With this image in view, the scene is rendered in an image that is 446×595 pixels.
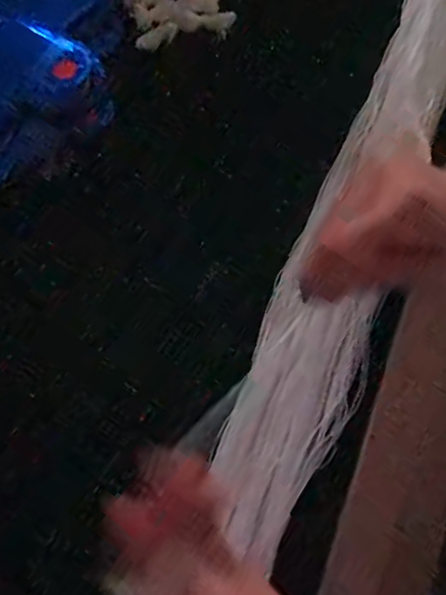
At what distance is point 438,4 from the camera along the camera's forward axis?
360 mm

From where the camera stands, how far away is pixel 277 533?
0.325 m

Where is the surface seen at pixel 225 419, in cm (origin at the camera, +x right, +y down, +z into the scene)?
(0.4, 7.0, 35.5)

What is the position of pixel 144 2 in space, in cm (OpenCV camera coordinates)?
(-5.7, -21.8, 40.6)

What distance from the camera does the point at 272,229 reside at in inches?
17.49

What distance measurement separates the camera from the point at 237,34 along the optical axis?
405 millimetres

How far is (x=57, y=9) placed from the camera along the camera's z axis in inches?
15.61

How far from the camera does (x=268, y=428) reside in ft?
1.154

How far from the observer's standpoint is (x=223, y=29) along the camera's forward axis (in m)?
0.400

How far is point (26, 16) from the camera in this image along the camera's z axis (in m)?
0.392

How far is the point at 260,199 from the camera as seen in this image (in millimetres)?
440

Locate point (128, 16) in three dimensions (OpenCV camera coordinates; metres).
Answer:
(-0.068, -0.205, 0.403)

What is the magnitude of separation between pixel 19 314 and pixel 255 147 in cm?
20.4

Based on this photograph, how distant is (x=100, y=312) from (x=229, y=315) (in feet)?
0.301
